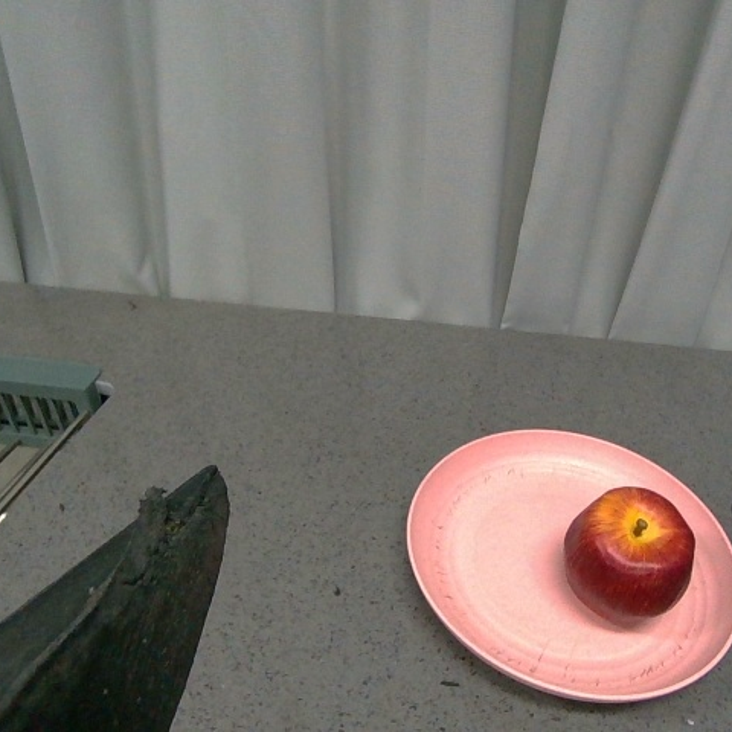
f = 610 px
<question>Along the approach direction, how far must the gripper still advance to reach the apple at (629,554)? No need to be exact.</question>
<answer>Around 18 cm.</answer>
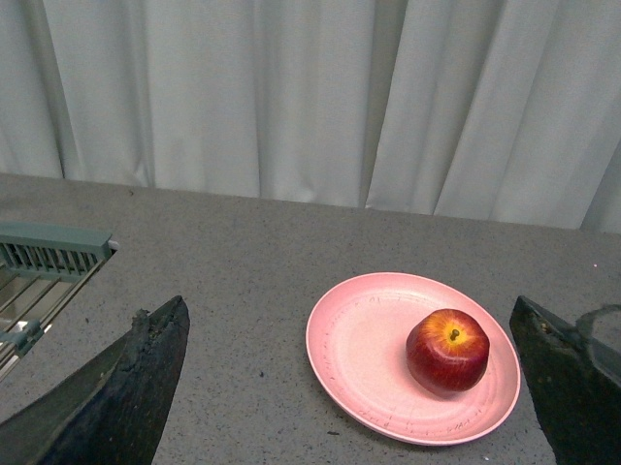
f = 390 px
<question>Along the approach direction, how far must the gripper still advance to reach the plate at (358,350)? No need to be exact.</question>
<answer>Around 24 cm.</answer>
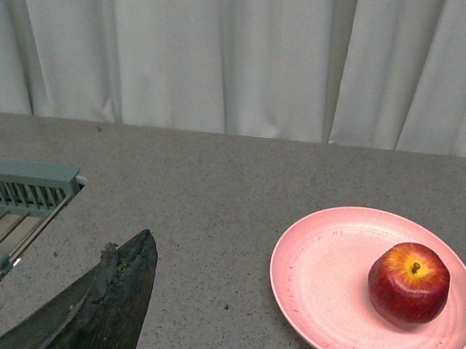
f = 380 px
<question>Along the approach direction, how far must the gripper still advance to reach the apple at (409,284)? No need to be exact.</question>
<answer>Around 18 cm.</answer>
